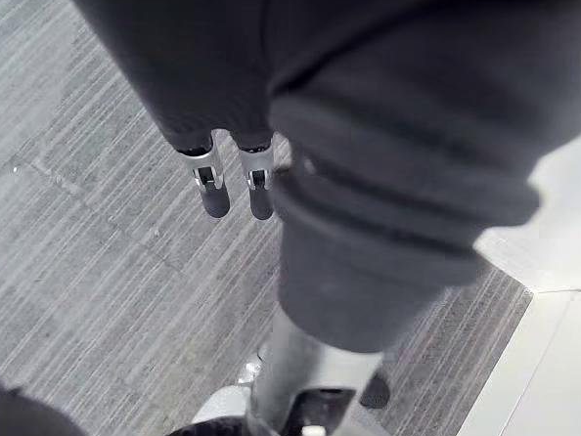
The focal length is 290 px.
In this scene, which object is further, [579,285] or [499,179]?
[579,285]

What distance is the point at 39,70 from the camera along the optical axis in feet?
2.009

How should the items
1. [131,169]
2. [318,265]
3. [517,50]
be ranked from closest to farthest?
1. [517,50]
2. [318,265]
3. [131,169]

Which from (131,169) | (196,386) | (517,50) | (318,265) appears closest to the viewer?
(517,50)

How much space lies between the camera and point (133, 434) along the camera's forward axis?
48.2cm

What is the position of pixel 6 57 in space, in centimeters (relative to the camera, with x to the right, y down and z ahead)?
(-57.1, -32.2, 61.6)

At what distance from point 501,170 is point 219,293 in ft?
1.719

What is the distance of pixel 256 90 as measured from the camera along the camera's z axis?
81 millimetres

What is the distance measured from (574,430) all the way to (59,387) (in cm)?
77.8

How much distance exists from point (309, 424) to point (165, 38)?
0.338 feet

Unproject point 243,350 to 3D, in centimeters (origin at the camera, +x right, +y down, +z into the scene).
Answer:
(-8.3, 23.3, 51.2)

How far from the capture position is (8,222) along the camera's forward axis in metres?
0.544

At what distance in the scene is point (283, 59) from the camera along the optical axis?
62mm

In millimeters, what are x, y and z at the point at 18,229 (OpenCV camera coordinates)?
(-488, 21, 542)

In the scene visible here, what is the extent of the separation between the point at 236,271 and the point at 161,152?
274 mm

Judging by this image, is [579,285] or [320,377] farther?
[579,285]

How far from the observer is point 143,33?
0.211 feet

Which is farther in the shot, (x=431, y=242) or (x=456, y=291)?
(x=456, y=291)

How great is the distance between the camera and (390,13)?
4.9cm

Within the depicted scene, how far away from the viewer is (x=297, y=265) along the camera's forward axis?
0.076 metres

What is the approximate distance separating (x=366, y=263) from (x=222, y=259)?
50.8 cm

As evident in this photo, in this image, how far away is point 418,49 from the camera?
0.051m
